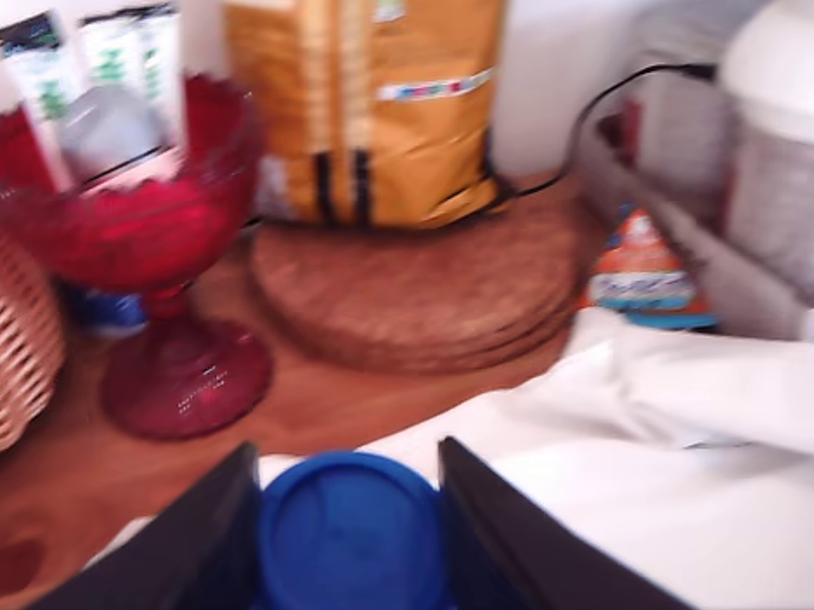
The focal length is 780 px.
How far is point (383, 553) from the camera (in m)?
0.119
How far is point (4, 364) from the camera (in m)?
0.415
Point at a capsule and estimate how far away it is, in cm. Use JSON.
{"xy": [347, 564], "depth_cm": 11.8}
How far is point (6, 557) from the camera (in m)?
0.372
